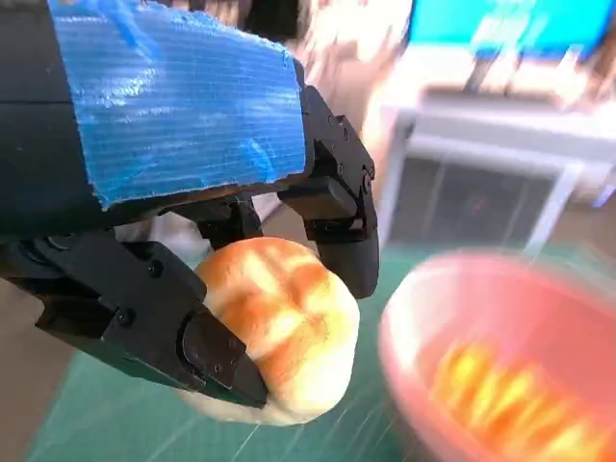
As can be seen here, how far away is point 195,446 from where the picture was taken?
10.06 inches

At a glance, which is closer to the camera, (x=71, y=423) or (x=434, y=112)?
(x=71, y=423)

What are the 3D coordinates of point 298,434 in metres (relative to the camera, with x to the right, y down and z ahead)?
(-0.006, 0.144, 0.269)

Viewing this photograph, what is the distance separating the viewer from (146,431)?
0.261 meters

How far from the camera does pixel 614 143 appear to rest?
812mm

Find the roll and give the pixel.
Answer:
[274,332]

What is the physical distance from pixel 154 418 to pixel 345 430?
0.453ft

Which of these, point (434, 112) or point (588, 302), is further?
point (434, 112)

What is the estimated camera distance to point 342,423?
0.279 m

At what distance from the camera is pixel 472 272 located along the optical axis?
0.298m

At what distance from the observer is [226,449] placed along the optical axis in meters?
0.256

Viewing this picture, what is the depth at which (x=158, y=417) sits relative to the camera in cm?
27.1

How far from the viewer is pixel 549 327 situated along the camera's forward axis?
0.285 m

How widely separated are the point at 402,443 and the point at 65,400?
249mm

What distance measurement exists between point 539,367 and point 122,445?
30.4cm

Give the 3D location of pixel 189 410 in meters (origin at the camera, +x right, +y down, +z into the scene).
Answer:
(-0.087, 0.131, 0.277)

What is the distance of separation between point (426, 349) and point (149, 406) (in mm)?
214

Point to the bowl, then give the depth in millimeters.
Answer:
[500,356], 296 millimeters
